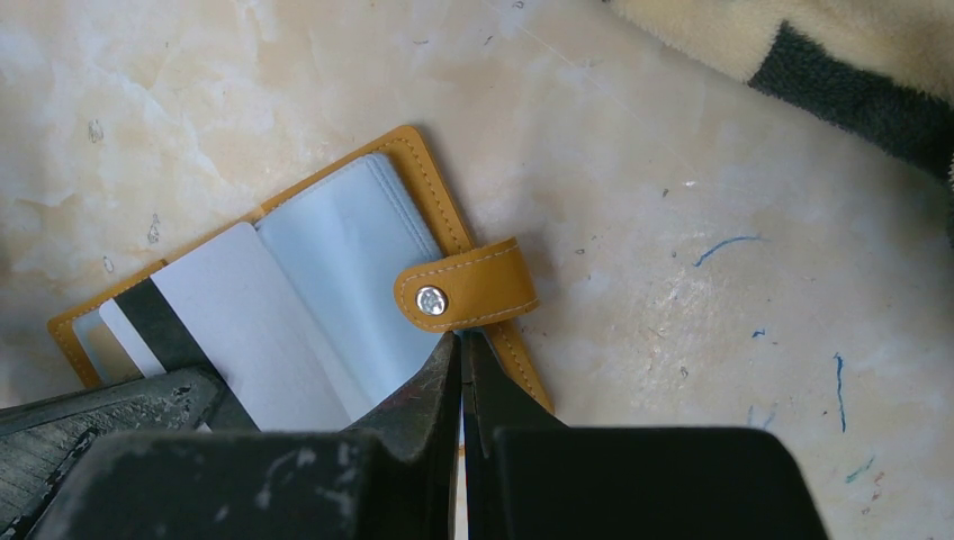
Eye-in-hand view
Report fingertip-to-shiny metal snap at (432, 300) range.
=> about 19 millimetres
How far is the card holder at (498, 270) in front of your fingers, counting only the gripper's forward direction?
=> about 5 millimetres
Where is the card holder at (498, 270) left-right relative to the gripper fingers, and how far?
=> right by 10 millimetres
